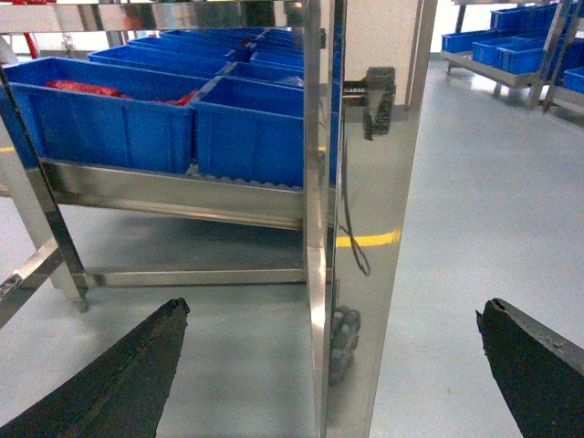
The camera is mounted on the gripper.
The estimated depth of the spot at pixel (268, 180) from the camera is 0.910 m.
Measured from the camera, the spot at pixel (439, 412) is 0.677 m away.
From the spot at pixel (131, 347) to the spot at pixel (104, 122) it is 0.869 m.
